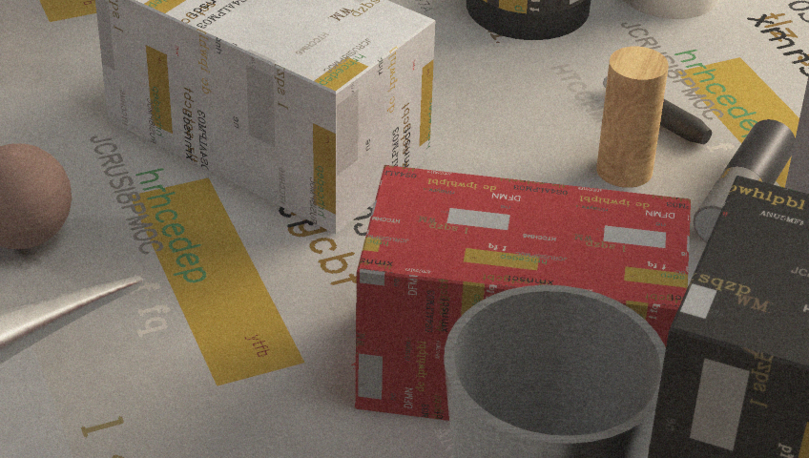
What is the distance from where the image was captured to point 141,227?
0.725 meters

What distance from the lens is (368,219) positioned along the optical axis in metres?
0.733

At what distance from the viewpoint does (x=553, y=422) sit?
58.4cm

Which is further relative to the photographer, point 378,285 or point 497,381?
point 378,285

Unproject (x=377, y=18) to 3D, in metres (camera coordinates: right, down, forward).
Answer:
(-0.011, -0.087, 0.719)

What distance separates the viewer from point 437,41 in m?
0.837

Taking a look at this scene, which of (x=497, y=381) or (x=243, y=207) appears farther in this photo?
(x=243, y=207)

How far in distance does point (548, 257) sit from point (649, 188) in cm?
15.6

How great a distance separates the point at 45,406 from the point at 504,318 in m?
0.191

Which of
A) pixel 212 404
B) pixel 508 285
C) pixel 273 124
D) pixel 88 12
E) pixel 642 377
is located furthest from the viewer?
pixel 88 12

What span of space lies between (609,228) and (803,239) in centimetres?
18.8

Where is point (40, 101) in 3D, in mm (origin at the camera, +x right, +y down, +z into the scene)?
(-166, -58, 792)

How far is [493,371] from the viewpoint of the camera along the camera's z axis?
56.5cm

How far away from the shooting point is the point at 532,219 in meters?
0.626

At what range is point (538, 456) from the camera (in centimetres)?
51.0

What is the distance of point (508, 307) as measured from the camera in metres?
0.554

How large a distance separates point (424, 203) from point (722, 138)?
8.10 inches
